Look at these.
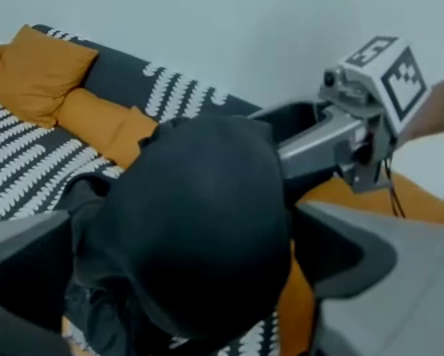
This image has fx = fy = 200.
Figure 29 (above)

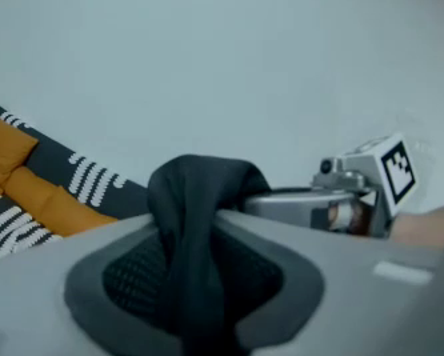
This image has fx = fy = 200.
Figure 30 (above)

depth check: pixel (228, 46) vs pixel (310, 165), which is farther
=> pixel (310, 165)
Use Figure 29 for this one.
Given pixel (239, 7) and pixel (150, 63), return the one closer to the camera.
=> pixel (239, 7)
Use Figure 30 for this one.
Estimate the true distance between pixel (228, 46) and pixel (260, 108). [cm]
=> 39.1 cm
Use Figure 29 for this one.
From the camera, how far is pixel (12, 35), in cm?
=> 63.4 cm
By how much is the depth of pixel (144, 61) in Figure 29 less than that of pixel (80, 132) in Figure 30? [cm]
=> 29.4 cm
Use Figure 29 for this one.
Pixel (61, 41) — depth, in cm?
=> 58.4 cm
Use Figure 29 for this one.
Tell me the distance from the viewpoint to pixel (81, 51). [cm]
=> 60.6 cm
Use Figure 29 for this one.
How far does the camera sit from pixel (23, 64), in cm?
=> 53.2 cm
